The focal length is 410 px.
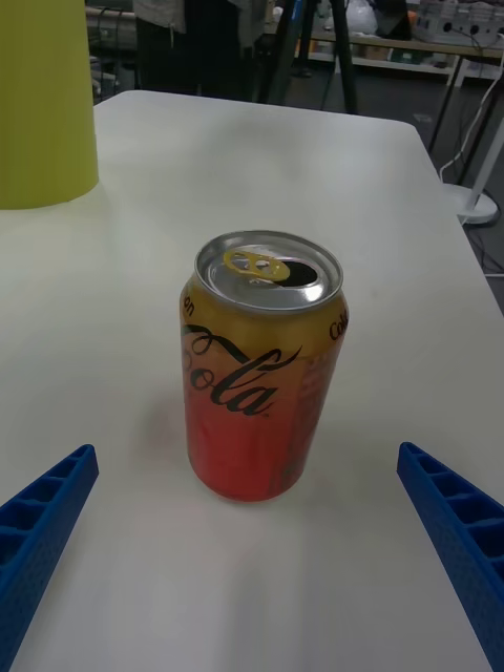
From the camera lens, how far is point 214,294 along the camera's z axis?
0.467ft

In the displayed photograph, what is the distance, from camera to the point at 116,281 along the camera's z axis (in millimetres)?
352

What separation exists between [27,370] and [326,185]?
43.8cm

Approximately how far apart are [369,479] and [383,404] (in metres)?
0.059

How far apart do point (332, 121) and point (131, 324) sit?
0.694 m

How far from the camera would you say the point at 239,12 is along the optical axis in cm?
131.2

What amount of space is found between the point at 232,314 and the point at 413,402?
0.182 meters

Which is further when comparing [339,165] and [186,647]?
[339,165]

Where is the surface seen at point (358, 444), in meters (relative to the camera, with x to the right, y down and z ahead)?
(0.065, 0.063, 0.246)

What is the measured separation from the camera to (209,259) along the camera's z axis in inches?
6.22

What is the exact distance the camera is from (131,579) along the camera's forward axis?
183 millimetres

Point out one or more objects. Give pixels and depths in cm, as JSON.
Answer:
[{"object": "can", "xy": [263, 362], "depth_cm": 14.5}]

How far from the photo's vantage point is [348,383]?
0.282 m

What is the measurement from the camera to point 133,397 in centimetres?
26.0

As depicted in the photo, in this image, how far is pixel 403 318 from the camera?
1.127ft

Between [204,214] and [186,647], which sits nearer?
[186,647]

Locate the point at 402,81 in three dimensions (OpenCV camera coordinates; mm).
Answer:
(1796, -3031, 4821)

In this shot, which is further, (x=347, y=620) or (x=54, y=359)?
(x=54, y=359)
